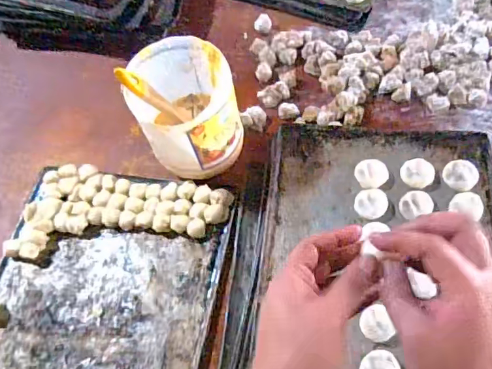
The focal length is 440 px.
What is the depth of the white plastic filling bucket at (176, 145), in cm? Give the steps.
Opposite edges: (156, 41), (222, 173)
Actual span ≈ 21.8 cm
Span in pixels = √((222 - 156)² + (173 - 41)²) = 148 px
Distance from the camera = focal length · actual span / span in pixels = 440 · 21.8 / 148 = 64.8 cm
